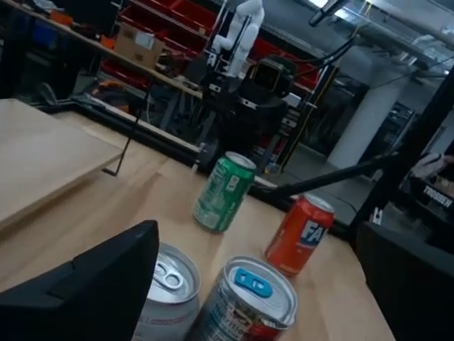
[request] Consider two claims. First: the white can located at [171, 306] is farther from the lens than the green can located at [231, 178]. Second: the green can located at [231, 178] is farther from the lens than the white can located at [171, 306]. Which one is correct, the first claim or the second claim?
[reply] The second claim
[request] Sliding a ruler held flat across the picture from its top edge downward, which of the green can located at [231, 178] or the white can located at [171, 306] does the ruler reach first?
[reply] The green can
